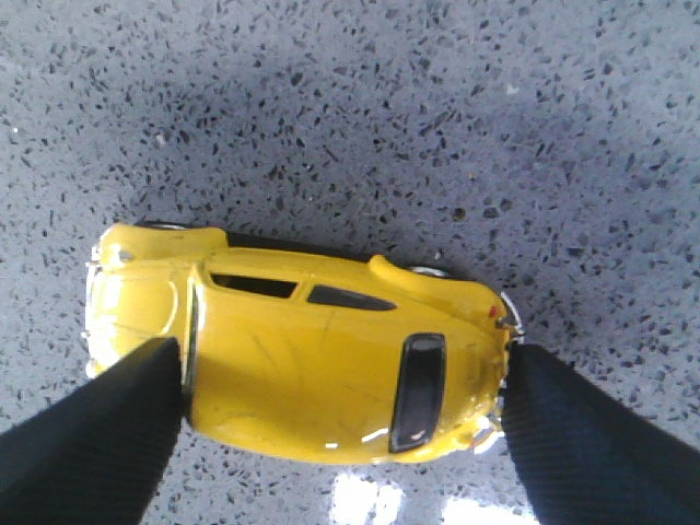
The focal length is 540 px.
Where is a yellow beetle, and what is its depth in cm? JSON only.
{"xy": [322, 356], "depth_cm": 10.4}
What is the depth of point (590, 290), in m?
0.133
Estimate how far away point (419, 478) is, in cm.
14.6
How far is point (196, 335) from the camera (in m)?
0.107
